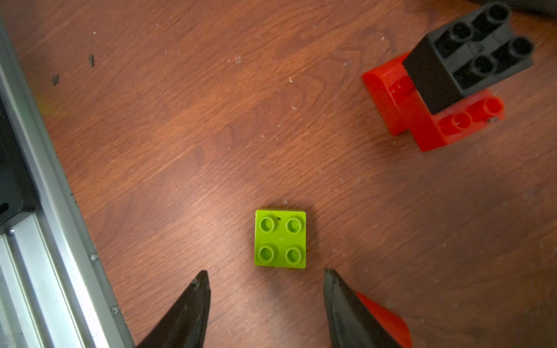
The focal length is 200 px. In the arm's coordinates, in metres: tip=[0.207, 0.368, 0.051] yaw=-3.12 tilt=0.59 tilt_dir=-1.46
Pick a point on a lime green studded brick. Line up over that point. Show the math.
Lime green studded brick: at (280, 239)
Spot straight below the gripper: (272, 265)
Error right in the image ≈ 0.004 m
Error up in the image ≈ 0.014 m
Image right, in the arm's axes = (cos(yaw), sin(yaw)) = (cos(-3.12), sin(-3.12)) = (-1.000, -0.022)
Image up, in the arm's axes = (-sin(yaw), cos(yaw)) = (0.022, -1.000)
Move = error right × image right + error up × image up = 0.004 × (-1.000, -0.022) + 0.014 × (0.022, -1.000) = (-0.004, -0.014) m
Target = tip + move = (0.207, 0.368) + (-0.004, -0.014) = (0.203, 0.354) m
Distance to move = √((-0.004)² + (-0.014)²) = 0.015 m
Already lined up (within 0.02 m)? 0.015 < 0.02, so yes
